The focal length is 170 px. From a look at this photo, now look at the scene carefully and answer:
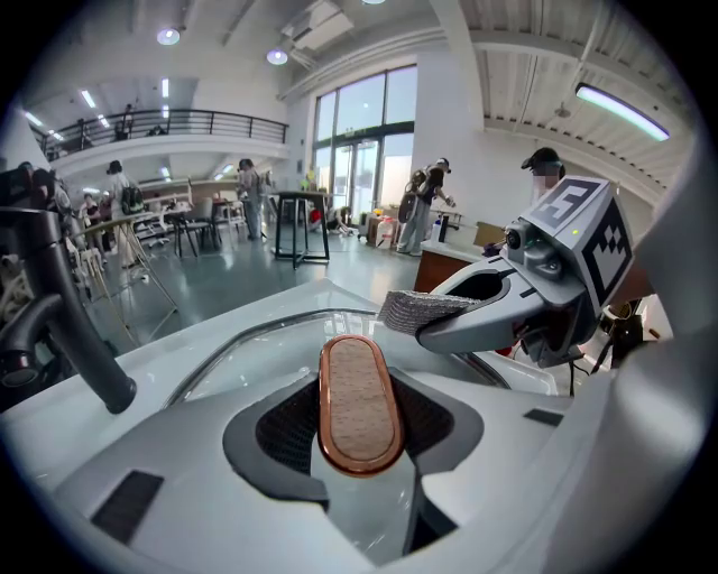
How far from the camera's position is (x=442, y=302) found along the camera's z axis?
0.12 m

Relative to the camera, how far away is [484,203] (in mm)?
2366

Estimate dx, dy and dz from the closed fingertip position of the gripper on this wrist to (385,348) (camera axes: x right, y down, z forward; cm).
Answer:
(2.9, 2.2, 7.8)

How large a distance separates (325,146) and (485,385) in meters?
5.68

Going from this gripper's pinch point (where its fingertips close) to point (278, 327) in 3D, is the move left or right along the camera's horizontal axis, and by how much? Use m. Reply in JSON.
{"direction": "left", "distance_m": 0.101}

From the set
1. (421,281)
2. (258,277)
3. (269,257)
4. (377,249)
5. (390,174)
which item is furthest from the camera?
(390,174)

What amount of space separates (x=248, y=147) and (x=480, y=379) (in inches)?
250.45

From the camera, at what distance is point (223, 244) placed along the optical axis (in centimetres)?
232.8

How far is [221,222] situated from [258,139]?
154.02 inches

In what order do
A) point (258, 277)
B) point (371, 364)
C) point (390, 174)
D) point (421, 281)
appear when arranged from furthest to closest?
point (390, 174)
point (258, 277)
point (421, 281)
point (371, 364)

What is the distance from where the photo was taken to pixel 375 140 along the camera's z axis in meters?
3.25

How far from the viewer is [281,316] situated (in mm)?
211

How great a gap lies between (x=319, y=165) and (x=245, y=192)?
9.399ft

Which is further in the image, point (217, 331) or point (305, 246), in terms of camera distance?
point (305, 246)

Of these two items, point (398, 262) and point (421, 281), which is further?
point (398, 262)

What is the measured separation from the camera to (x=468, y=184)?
241.5cm

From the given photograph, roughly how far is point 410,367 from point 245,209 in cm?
332.1

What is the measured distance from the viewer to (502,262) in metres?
0.13

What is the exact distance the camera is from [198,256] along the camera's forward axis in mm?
1827

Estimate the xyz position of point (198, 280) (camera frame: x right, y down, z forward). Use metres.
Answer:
(-1.501, -0.031, 1.281)

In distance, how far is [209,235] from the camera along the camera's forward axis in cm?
213.8

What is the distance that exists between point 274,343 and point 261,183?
3246mm

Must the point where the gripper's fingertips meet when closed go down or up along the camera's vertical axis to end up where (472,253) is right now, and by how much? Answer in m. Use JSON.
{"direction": "up", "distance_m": 0.222}

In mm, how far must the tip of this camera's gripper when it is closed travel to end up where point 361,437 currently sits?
55

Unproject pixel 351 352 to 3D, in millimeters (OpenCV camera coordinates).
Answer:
(-1, 42, 98)

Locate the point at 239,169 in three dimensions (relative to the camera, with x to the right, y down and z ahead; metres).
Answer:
(-1.964, -1.966, 2.231)

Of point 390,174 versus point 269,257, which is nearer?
point 269,257
